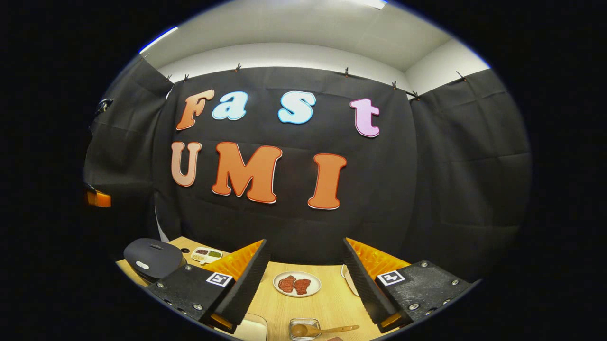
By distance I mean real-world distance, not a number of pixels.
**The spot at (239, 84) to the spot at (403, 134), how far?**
1077 mm

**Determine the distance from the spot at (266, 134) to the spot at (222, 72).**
707 mm

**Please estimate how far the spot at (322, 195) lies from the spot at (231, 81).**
969 mm

